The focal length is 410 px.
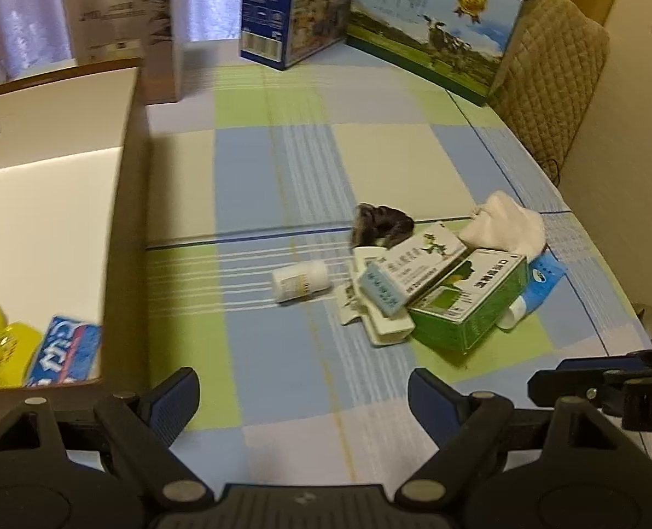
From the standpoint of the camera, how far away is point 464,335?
28.6 cm

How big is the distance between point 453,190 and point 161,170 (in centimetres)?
33.0

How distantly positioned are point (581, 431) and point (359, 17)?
70.3 cm

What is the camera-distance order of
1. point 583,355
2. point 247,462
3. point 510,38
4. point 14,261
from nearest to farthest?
1. point 247,462
2. point 14,261
3. point 583,355
4. point 510,38

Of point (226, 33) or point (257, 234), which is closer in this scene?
point (257, 234)

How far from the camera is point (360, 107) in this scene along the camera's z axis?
1.740 ft

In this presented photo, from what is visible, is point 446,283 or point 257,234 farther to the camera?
point 257,234

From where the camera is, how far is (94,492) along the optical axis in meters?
0.051

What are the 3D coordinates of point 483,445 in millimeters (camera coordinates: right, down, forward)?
(33, 37, 74)

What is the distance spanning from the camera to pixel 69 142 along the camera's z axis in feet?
1.271

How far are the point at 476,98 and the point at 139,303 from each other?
0.573 metres

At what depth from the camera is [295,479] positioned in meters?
0.250

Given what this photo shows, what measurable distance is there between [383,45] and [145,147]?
453 mm

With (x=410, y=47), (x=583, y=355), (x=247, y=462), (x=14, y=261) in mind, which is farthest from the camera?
(x=410, y=47)

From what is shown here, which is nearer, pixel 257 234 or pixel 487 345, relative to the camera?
pixel 487 345

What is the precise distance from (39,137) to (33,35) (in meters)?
1.266

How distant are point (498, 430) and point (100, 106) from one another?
0.450 meters

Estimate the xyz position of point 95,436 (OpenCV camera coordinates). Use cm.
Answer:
(-5.6, 4.2, 8.1)

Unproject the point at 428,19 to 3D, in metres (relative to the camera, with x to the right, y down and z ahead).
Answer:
(0.164, -0.384, 0.543)

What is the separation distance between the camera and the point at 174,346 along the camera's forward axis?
0.297 metres

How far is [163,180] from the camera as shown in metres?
0.401

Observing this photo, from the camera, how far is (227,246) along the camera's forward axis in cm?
36.3

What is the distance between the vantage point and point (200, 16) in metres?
1.268
